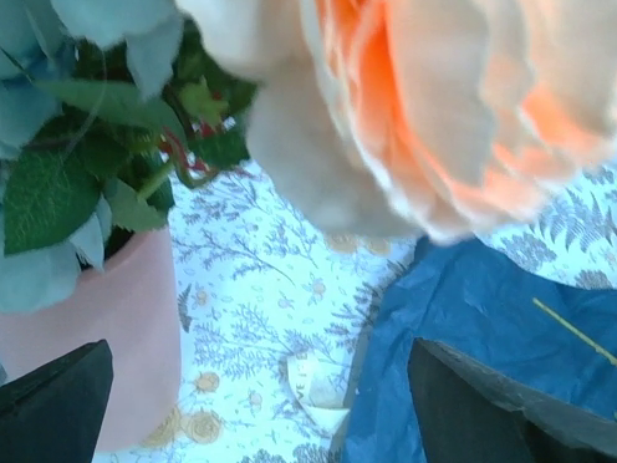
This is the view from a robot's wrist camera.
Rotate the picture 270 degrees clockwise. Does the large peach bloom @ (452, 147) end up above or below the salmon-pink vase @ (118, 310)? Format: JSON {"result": "above"}
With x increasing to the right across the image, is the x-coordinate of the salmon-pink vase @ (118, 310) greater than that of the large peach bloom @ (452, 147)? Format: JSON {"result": "no"}
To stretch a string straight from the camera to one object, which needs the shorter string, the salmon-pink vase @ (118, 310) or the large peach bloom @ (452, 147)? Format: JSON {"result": "the large peach bloom"}
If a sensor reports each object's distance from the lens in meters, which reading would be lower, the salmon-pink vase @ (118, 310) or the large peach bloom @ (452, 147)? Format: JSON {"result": "the large peach bloom"}
